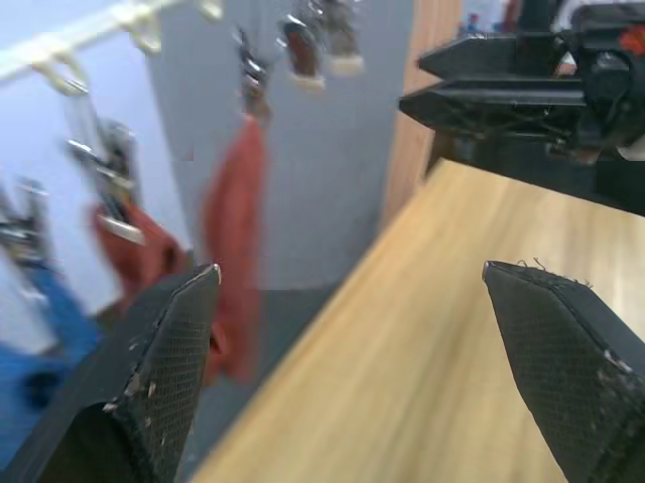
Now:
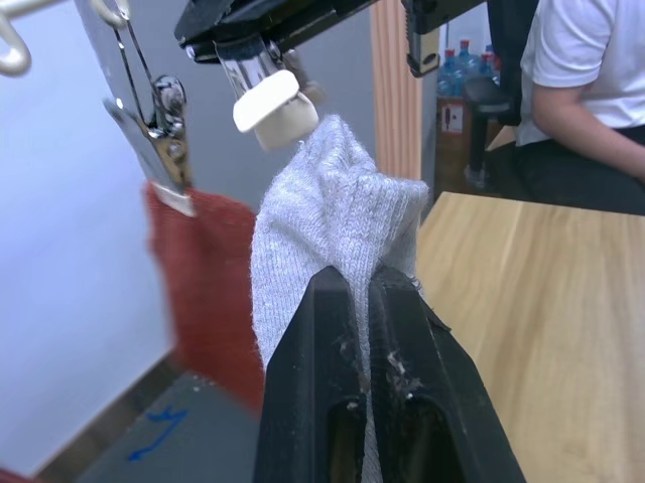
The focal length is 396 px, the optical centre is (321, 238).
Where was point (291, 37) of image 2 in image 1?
moved
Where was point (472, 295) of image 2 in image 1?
[459, 248]
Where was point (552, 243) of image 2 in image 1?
[527, 216]
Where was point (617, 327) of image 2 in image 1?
hidden
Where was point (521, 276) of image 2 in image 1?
[499, 239]
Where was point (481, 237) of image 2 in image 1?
[471, 204]
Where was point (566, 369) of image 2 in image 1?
hidden
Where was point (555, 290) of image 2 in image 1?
[524, 253]
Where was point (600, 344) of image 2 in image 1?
hidden
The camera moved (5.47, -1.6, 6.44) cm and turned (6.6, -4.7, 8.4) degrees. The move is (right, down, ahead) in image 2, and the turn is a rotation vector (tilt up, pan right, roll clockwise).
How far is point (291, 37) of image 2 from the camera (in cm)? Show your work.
Match in image 1: it moved, so can't triangulate
Depth by eye ≈ 13.9 cm
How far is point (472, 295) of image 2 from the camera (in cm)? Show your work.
Match in image 1: (459, 248)
Lens distortion: small
With the camera's turn undone = (459, 248) rotated by (-6.6, 4.7, -8.4) degrees = (501, 271)
Parallax in x = 501 - 472 = 29 px
Pixels from centre = 501 - 321 = 180 px
Depth = (focal length × move right - pixels from centre × move ahead) / parallax = (396 × 5.47 - 180 × 6.44) / 29 = (2166.12 - 1159.2) / 29 = 1006.92 / 29 = 34.7 cm
